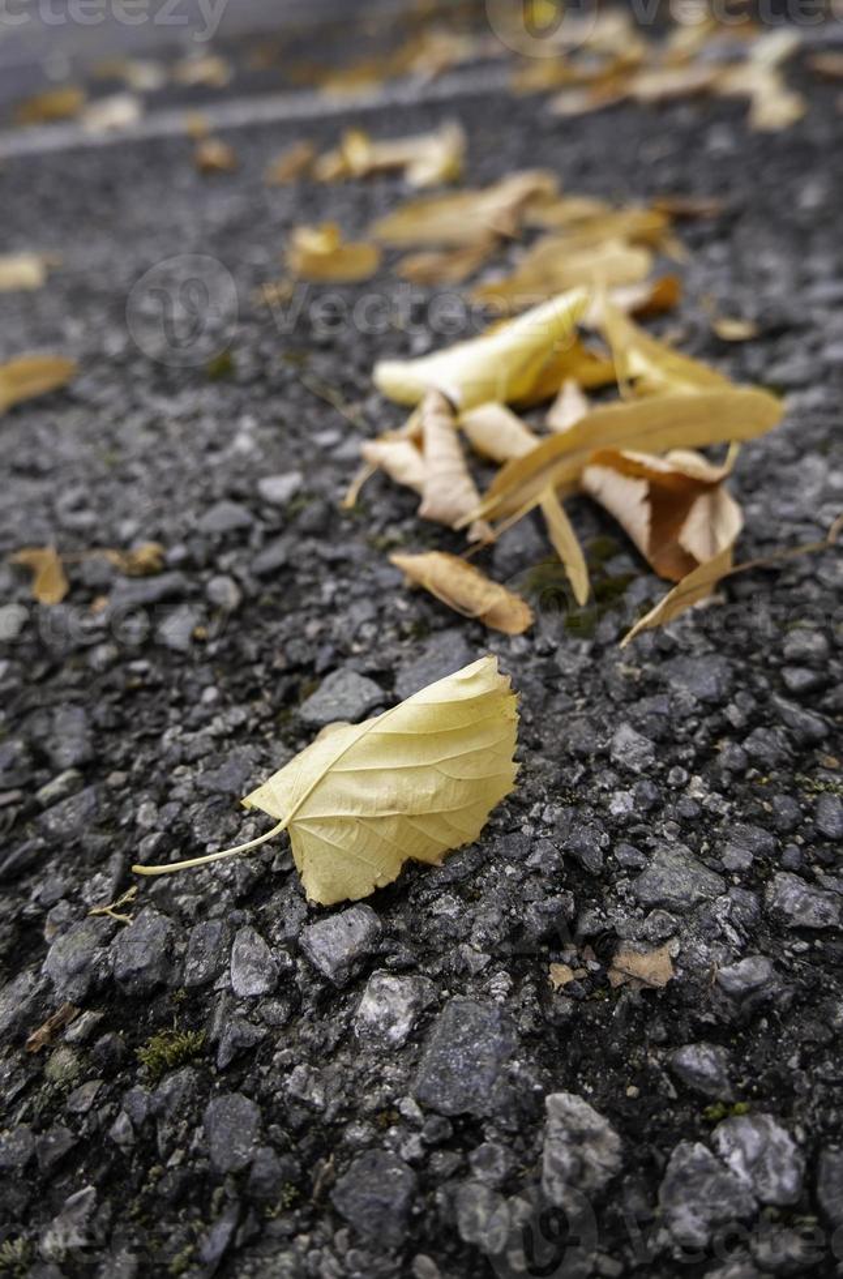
- Estimate the physical length of the leaf stem seen at <212, 854> from the picture.
- 0.025 m
- Judging by the image, how wide do you think the grey stone seen at <577, 1150> is?
- 0.010 m
- Tell me how far it is between the grey stone seen at <577, 1150> and the leaf stem seen at <212, 854>.
- 0.074 m
